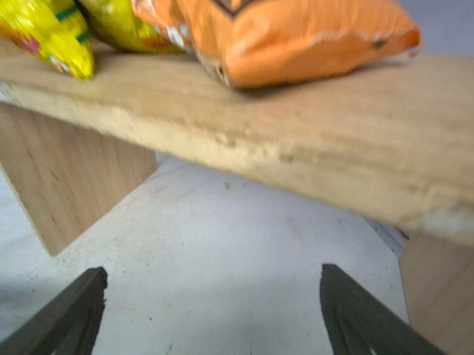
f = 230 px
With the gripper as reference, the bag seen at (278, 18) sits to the right.
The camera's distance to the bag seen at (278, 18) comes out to 77mm.
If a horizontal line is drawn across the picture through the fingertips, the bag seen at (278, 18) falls above it.
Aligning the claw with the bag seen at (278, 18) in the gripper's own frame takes 23mm right and 91mm up.
